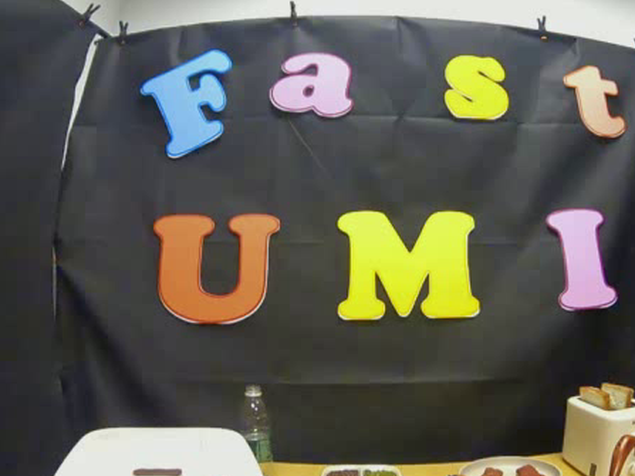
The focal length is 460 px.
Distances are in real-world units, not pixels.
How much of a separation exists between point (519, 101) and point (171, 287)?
106.0 centimetres

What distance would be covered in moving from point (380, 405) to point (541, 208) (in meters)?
0.677

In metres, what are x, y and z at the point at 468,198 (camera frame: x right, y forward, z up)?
(0.367, 1.068, 0.117)

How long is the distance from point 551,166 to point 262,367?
91.0 centimetres

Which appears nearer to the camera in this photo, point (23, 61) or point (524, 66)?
point (23, 61)

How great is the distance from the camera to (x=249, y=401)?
73.6 cm

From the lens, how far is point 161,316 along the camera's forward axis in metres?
1.006

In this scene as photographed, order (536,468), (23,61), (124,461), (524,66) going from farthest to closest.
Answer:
(524,66)
(23,61)
(536,468)
(124,461)

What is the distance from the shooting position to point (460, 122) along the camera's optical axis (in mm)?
1102

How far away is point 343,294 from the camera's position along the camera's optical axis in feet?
3.350

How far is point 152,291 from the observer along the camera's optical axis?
1.021 metres

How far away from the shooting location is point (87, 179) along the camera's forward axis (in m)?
1.102

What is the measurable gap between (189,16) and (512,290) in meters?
1.411

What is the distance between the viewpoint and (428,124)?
1109mm

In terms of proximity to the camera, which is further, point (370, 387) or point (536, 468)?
point (370, 387)

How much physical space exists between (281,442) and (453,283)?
0.579 meters

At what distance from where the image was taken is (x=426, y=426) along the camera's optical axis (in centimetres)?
92.5

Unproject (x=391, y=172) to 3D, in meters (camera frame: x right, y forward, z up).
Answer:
(0.178, 1.090, 0.184)

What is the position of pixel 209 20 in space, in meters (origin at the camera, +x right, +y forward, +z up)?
(-0.374, 1.337, 0.836)

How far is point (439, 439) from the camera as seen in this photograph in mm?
914

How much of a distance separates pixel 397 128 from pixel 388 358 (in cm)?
64.4

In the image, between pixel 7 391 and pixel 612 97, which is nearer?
pixel 7 391

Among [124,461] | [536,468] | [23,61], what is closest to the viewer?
[124,461]
